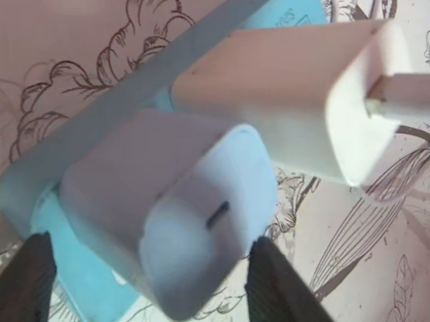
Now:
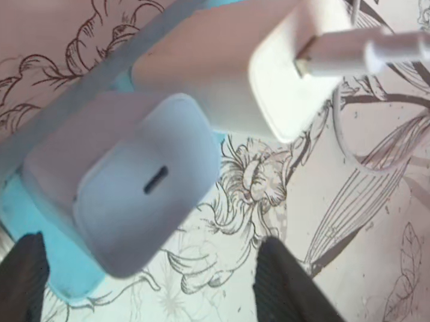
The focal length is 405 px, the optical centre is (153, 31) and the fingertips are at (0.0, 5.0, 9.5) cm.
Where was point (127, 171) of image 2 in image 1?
[191, 205]
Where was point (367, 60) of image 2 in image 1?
out of view
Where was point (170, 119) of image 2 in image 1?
[235, 152]
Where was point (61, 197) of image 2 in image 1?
[118, 228]
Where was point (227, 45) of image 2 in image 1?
[294, 76]
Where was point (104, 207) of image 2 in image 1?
[168, 244]
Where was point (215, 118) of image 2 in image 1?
[275, 152]
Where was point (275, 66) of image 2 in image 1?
[348, 104]
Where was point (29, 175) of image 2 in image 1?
[67, 194]
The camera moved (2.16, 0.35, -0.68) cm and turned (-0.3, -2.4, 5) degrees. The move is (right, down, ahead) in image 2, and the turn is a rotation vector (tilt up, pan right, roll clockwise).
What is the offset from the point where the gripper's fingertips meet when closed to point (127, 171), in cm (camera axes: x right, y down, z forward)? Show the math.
Same point in image 1: (191, 205)
Lens distortion: small
Without the rotation = (191, 205) rotated by (0.3, 2.4, -5) degrees = (223, 199)
Shift in x = 223 - 127 = 96 px
Pixels from centre = 223 - 153 = 70 px
Depth = (focal length × move right - pixels from centre × move ahead) / shift = (405 × 2.16 - 70 × (-0.68)) / 96 = (874.8 - (-47.6)) / 96 = 922.4 / 96 = 9.6 cm
Right of the camera ≈ -0.6 cm
Down from the camera ≈ 3.1 cm
Offset = (right, down, depth) - fingertips = (-0.6, 3.1, 9.6) - (0.0, 5.0, 9.5) = (-0.6, -1.9, 0.1) cm
Is that point where the fingertips would close? maybe
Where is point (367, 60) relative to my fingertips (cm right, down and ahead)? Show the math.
Same point in image 1: out of view, so can't triangulate
Estimated depth ≈ 9.2 cm
Right of the camera = (x - centre x) × depth / focal length = (367 - 153) × 9.2 / 405 = 4.9 cm
Down from the camera = (y - centre y) × depth / focal length = (60 - 31) × 9.2 / 405 = 0.7 cm
Offset = (right, down, depth) - fingertips = (4.9, 0.7, 9.2) - (0.0, 5.0, 9.5) = (4.9, -4.3, -0.3) cm
Is that point where the fingertips would close? no
